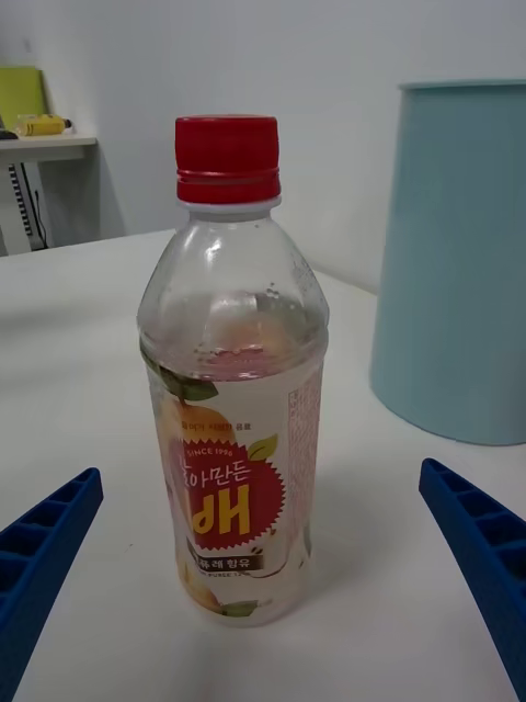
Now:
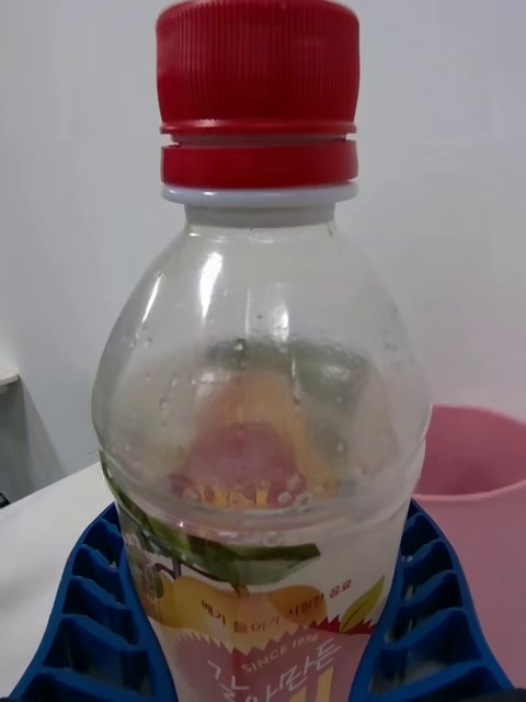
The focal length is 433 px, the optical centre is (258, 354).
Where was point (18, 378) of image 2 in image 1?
[95, 142]
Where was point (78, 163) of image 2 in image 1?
out of view
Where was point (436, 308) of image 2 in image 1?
out of view
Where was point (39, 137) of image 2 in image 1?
out of view
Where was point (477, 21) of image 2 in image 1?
out of view
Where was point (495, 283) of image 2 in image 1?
out of view
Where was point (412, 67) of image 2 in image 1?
out of view
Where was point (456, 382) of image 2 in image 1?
out of view
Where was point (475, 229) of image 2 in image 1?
out of view
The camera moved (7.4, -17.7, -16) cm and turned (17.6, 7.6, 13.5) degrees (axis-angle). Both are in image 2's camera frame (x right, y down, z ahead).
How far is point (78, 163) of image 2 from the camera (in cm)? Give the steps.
Same point in image 1: out of view, so can't triangulate
Estimated depth ≈ 81.3 cm
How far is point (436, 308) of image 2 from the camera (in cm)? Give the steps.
Same point in image 1: out of view, so can't triangulate
Estimated depth ≈ 42.3 cm
